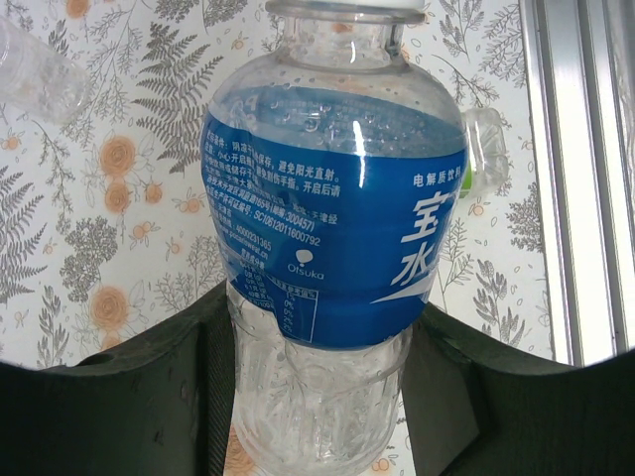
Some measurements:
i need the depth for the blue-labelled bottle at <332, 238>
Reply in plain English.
The blue-labelled bottle at <332, 238> sits 7.1 cm from the camera.
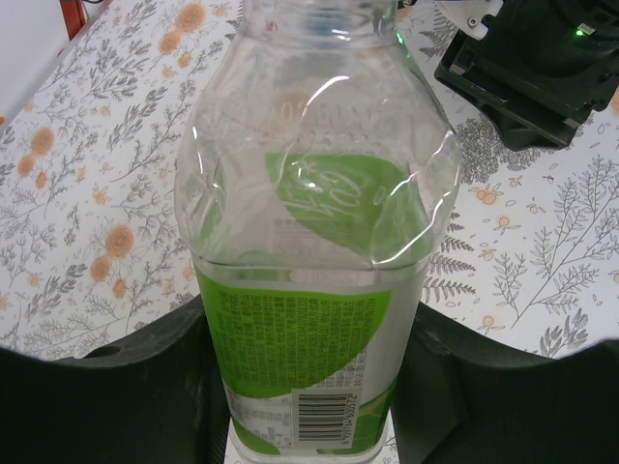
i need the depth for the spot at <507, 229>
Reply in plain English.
The spot at <507, 229> sits 33.4 cm from the camera.
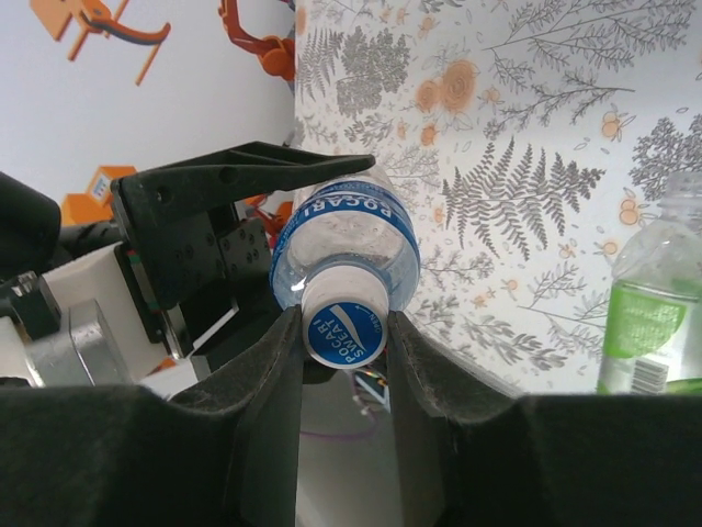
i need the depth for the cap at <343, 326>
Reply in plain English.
The cap at <343, 326> sits 14.3 cm from the camera.
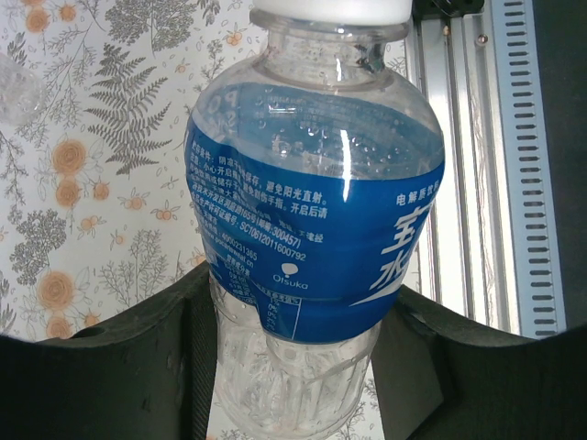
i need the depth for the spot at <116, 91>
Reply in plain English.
The spot at <116, 91> sits 40.1 cm from the camera.
